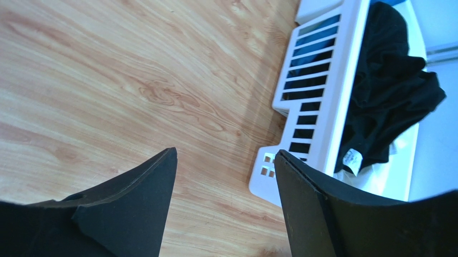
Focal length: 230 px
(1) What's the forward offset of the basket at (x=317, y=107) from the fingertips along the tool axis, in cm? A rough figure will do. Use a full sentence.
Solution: Only counting the approach direction, the basket at (x=317, y=107) is forward of the fingertip plane by 13 centimetres.
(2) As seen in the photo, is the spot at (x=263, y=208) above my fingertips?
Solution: No.
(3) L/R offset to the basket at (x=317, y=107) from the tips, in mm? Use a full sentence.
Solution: Measured sideways from the fingers, the position of the basket at (x=317, y=107) is 122 millimetres right.
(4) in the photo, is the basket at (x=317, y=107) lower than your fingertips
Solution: No.
